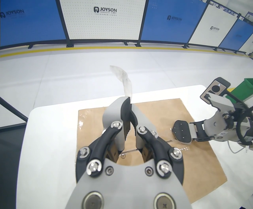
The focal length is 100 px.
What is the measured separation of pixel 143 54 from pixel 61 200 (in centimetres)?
232.9

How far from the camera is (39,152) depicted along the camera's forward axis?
11.83 inches

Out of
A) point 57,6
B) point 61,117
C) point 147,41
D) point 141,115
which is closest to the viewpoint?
point 141,115

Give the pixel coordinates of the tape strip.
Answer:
(123, 78)

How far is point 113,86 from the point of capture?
1393 mm

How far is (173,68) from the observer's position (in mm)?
1898

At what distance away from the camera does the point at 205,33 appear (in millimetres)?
2397

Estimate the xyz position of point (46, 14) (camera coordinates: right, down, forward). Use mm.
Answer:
(-1368, -1490, 1385)

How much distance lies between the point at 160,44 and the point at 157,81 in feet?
5.16

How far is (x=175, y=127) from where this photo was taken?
9.07 inches

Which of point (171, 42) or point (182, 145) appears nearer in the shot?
point (182, 145)

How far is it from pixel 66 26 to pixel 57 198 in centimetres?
239.4

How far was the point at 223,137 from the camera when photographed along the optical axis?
18.1 cm

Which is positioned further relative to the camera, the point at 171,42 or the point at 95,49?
the point at 171,42

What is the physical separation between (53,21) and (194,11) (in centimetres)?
289.5

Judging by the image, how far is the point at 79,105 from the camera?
0.42 metres

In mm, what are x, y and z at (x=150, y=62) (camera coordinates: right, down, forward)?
(439, -861, 1924)

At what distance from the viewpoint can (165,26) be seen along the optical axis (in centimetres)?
210.2
